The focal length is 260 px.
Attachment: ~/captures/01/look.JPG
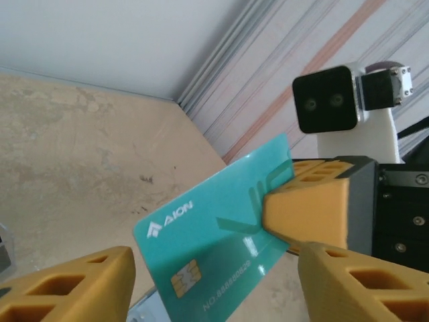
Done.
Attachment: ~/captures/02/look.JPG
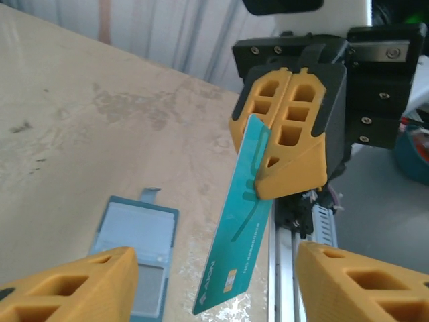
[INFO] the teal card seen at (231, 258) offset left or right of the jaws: Right: 8 mm
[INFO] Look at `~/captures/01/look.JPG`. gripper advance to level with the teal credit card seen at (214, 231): 6 mm
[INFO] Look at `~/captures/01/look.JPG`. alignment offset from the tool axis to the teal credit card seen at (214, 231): Right: 0 mm, up: 6 mm
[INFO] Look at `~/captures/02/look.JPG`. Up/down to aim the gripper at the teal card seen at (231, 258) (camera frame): Down
